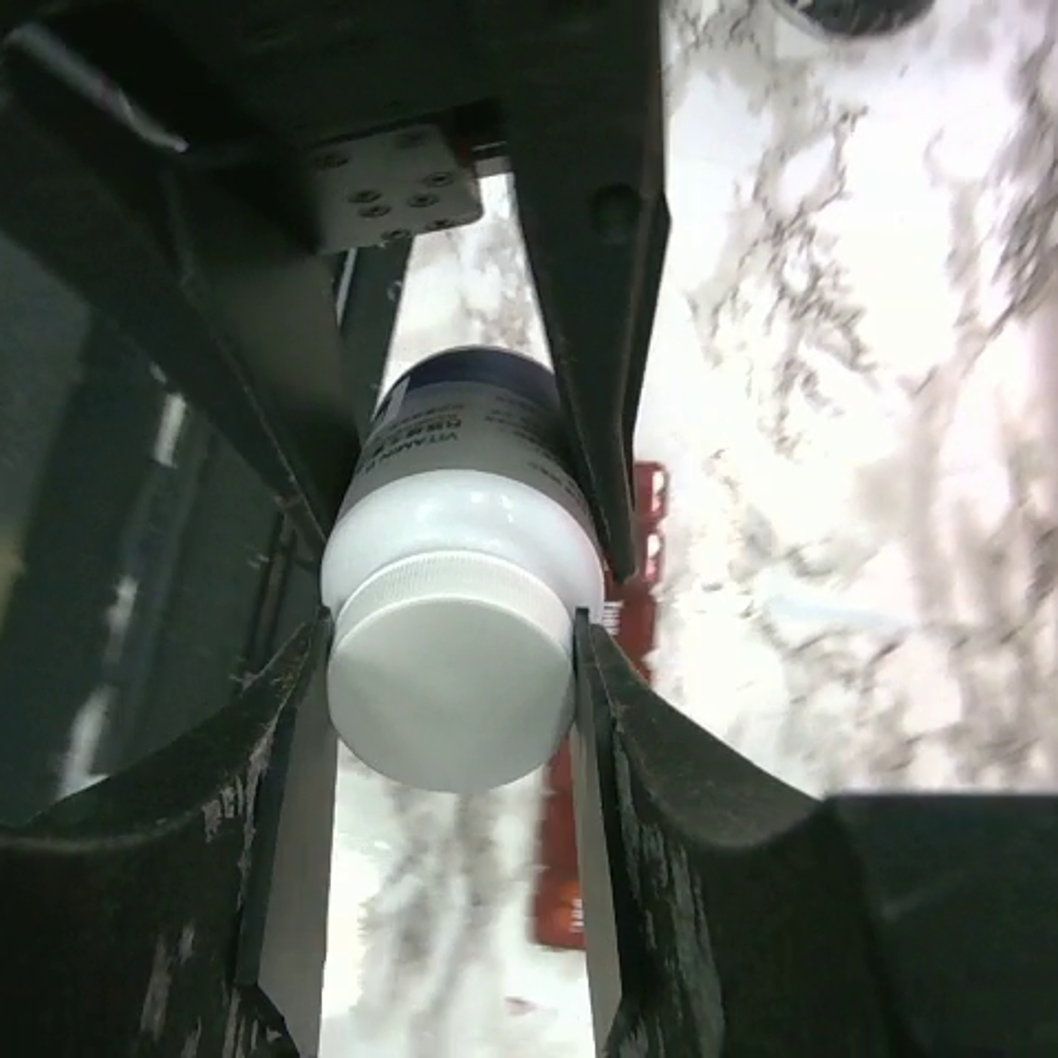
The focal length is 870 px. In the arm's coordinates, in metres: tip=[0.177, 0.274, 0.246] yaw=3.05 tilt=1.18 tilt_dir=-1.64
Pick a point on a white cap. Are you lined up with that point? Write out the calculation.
White cap: pixel (446, 682)
Going straight down, the gripper lands at: (459, 647)
Offset right in the picture ≈ 0.000 m
Offset up in the picture ≈ -0.009 m
Picture right, in the arm's axes = (cos(yaw), sin(yaw)) = (cos(3.05), sin(3.05)) = (-0.996, 0.091)
Picture up, in the arm's axes = (-sin(yaw), cos(yaw)) = (-0.091, -0.996)
Move = offset right · picture right + offset up · picture up = 0.000 · (-0.996, 0.091) + (-0.009) · (-0.091, -0.996) = (0.001, 0.009) m
Target = tip + move = (0.177, 0.274) + (0.001, 0.009) = (0.178, 0.283) m
Distance to move = √(0.001² + 0.009²) = 0.009 m
Lined up (within 0.02 m)? 0.009 < 0.02, so yes
